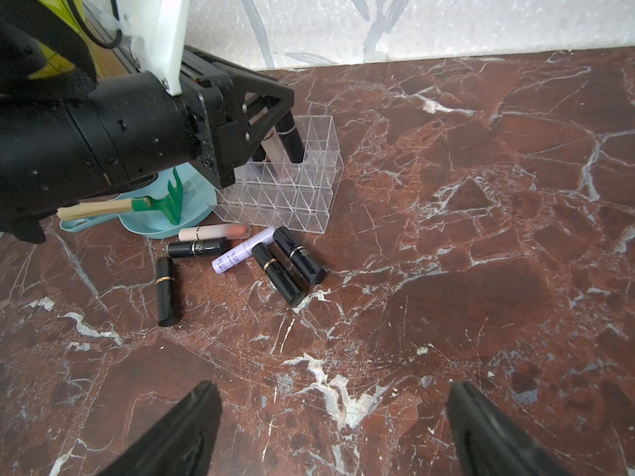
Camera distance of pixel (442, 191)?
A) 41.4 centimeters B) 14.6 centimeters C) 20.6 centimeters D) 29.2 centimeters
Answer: D
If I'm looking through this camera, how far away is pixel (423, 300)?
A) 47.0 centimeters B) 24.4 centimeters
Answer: B
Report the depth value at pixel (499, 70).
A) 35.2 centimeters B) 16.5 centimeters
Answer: A
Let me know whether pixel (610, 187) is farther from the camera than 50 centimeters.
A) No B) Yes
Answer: A
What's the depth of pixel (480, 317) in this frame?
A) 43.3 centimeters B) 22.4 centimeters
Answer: B
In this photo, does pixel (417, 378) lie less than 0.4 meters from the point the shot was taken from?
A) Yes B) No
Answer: A
